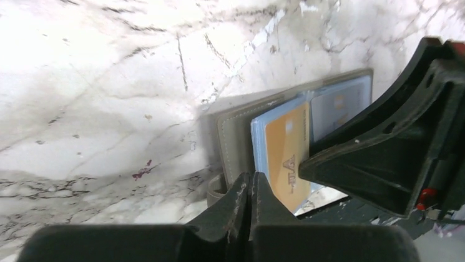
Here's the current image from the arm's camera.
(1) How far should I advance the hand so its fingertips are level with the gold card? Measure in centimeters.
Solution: 4.7 cm
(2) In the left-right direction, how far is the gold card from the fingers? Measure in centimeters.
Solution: right by 2.3 cm
